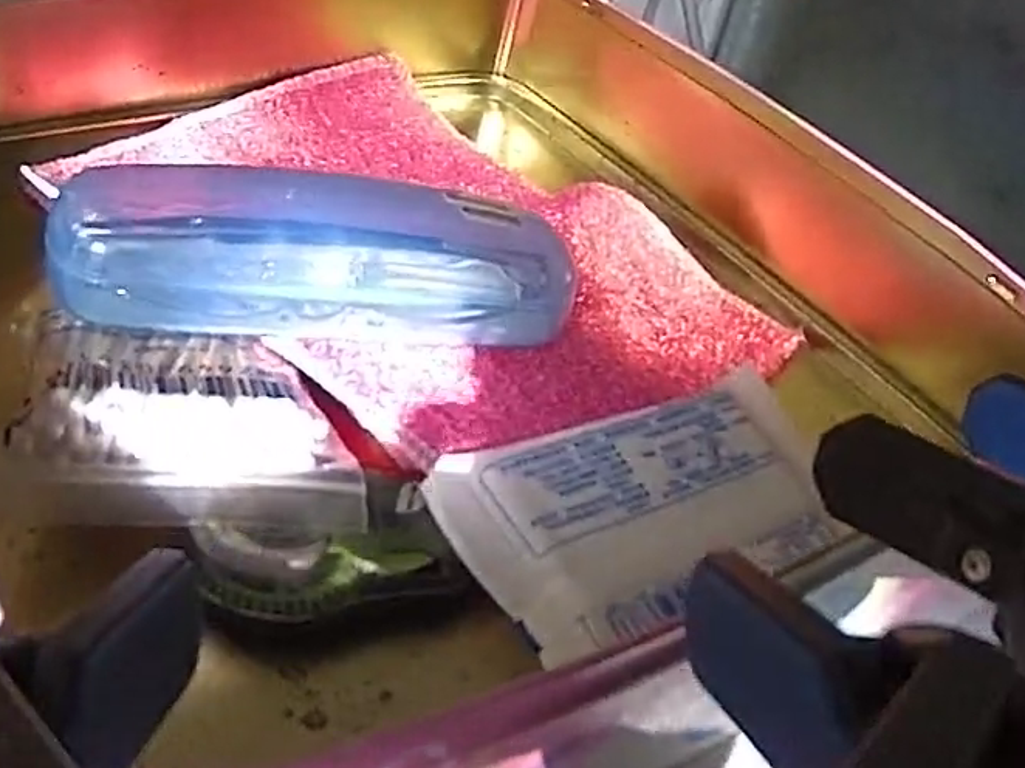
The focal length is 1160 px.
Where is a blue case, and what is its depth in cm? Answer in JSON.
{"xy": [143, 246], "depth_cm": 27.9}
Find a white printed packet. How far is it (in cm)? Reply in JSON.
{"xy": [582, 527], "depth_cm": 25.4}
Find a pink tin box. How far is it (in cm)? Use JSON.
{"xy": [358, 764], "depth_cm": 15.3}
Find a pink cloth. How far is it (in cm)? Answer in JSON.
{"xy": [651, 330], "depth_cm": 36.2}
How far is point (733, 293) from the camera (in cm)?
42.0
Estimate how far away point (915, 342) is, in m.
0.368
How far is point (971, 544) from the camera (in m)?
0.160
